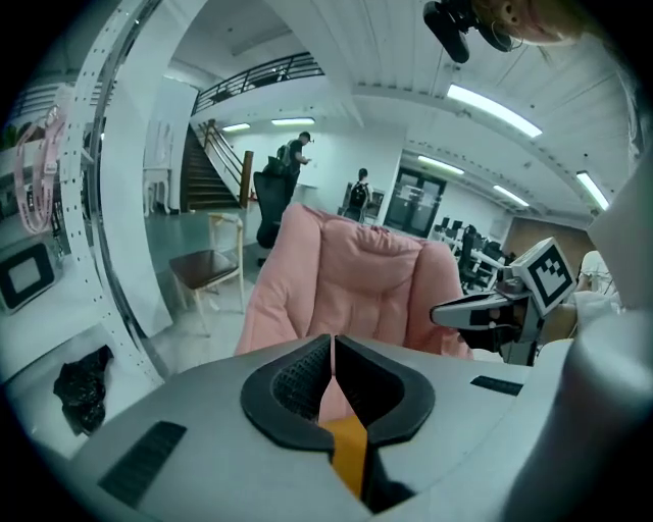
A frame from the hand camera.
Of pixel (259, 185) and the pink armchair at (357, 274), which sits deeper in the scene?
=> pixel (259, 185)
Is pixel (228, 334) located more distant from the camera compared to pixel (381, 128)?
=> No
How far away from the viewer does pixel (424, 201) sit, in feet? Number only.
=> 12.6
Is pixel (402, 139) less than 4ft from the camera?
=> No
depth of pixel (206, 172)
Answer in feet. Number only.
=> 8.9
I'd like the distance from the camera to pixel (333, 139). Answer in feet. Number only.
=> 10.3
